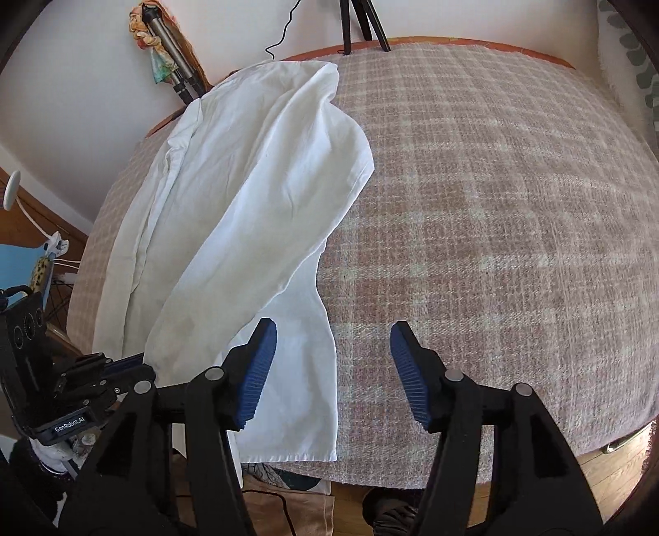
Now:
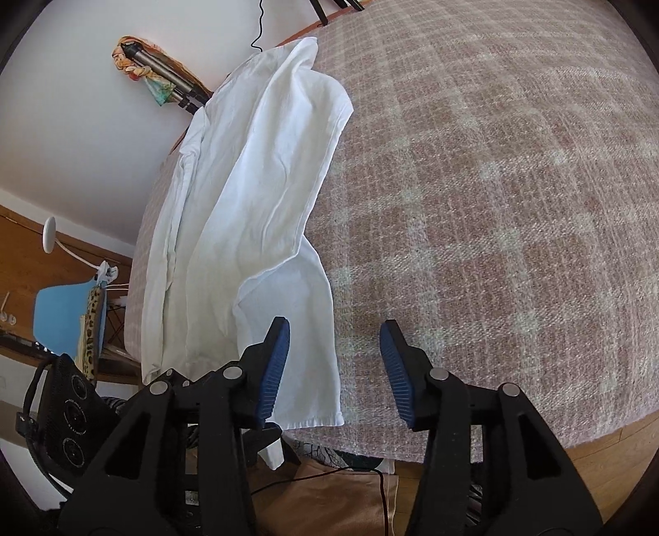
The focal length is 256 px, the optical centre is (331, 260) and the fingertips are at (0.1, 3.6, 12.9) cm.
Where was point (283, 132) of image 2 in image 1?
[298, 166]
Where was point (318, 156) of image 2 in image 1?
[333, 204]
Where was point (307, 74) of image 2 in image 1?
[333, 110]
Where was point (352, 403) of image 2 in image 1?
[344, 441]
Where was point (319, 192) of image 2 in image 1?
[328, 242]
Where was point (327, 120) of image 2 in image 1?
[349, 170]
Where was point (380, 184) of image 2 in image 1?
[391, 252]
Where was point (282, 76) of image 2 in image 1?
[303, 101]
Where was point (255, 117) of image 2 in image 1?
[267, 136]
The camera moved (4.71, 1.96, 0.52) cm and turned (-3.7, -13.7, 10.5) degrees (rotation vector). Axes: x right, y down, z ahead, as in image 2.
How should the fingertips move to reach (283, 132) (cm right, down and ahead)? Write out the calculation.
Match in image 1: (298, 166)
Lens distortion: large, but it mostly cancels out here
With the camera's turn undone = (298, 166) rotated by (3.7, 13.7, -10.5) degrees = (341, 150)
Shift in x = 341 - 283 = 58 px
Pixels from centre = 341 - 331 = 10 px
Depth = (focal length · move right - pixels from centre · move ahead) / shift = (256 · 4.71 - 10 · 0.52) / 58 = (1205.76 - 5.2) / 58 = 1200.56 / 58 = 20.7 cm
Right of the camera ≈ -4.3 cm
Down from the camera ≈ -11.5 cm
Offset = (right, down, depth) - fingertips = (-4.3, -11.5, 20.7) - (0.1, 3.6, 12.9) = (-4.4, -15.1, 7.8) cm
Between the fingers? no
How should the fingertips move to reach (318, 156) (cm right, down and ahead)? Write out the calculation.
Match in image 1: (333, 204)
Lens distortion: small
With the camera's turn undone = (333, 204) rotated by (3.7, 13.7, -10.5) degrees = (383, 180)
Shift in x = 383 - 318 = 65 px
Pixels from centre = 383 - 331 = 52 px
Depth = (focal length · move right - pixels from centre · move ahead) / shift = (256 · 4.71 - 52 · 0.52) / 65 = (1205.76 - 27.04) / 65 = 1178.72 / 65 = 18.1 cm
Right of the camera ≈ -0.9 cm
Down from the camera ≈ -7.9 cm
Offset = (right, down, depth) - fingertips = (-0.9, -7.9, 18.1) - (0.1, 3.6, 12.9) = (-1.0, -11.5, 5.2) cm
Between the fingers? no
